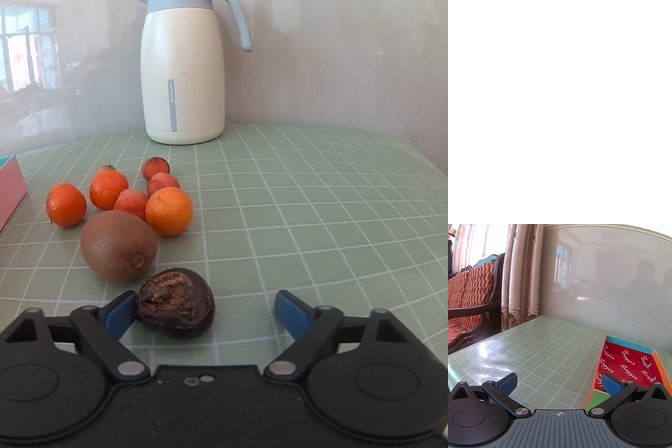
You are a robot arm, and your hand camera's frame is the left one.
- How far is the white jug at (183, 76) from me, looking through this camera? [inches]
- 12 in
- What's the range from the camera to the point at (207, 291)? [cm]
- 14 cm
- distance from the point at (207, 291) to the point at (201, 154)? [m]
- 0.24 m
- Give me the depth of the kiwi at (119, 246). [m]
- 0.15 m
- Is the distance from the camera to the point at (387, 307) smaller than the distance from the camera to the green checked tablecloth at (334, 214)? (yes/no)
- Yes
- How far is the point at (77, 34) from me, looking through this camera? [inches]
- 13 in
